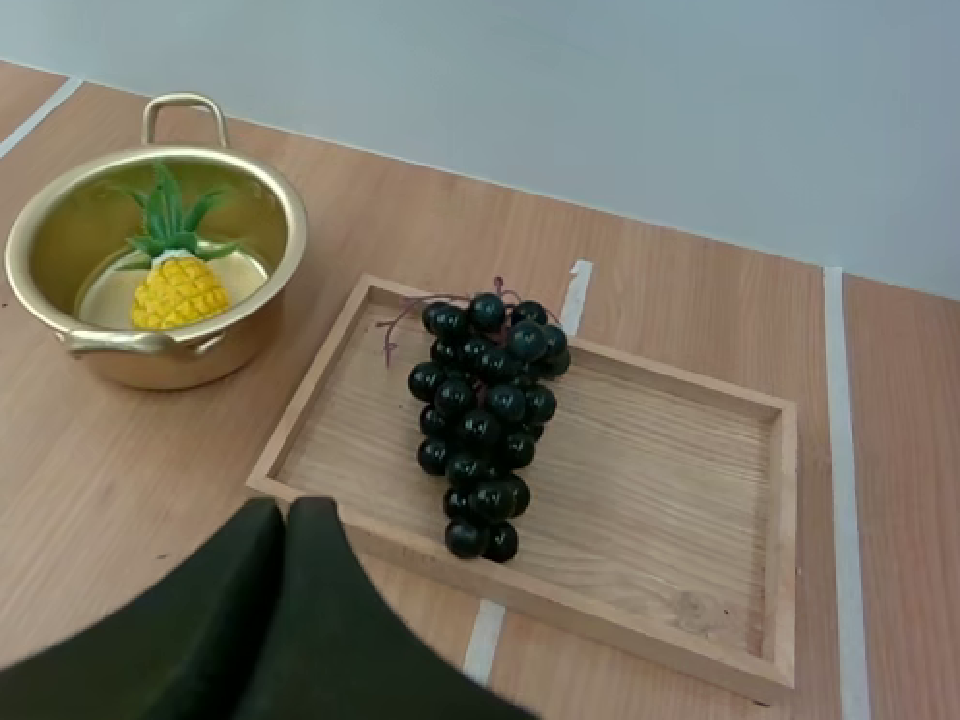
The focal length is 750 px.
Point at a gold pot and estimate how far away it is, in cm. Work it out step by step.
Position in the image: (64, 242)
Endpoints: (82, 165), (255, 351)
Size in the image = √((255 - 82)² + (351 - 165)²) = 254 px
Actual size ≈ 16.0 cm
Depth = focal length × actual size / size in the image = 750 × 16.0 / 254 = 47.2 cm
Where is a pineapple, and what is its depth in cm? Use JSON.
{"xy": [180, 291], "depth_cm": 41.6}
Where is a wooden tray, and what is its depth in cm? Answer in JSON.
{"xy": [659, 527], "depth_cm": 38.2}
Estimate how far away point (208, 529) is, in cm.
38.5
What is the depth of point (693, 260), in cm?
52.3
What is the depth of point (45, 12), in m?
0.61
